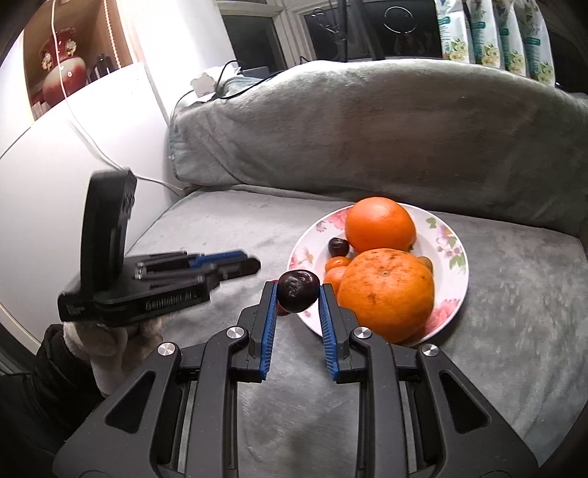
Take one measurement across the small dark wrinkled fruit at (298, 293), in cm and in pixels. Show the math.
Real size ≈ 2.5 cm
Edge pixels: (298, 269), (298, 312)
Size in pixels = 312 − 269 = 43 px
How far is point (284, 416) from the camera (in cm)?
13.5
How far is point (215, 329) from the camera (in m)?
0.221
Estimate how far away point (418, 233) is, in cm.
22.6
